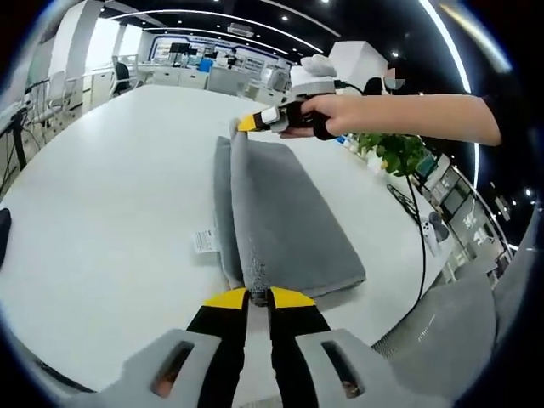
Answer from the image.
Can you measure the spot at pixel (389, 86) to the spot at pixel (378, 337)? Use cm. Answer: Estimated: 199.8 cm.
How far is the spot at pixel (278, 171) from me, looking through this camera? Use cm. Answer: I'd say 33.1 cm.
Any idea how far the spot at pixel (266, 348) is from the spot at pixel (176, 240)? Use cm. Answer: 13.8 cm or so.
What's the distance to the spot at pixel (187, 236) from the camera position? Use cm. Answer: Approximately 17.9 cm.
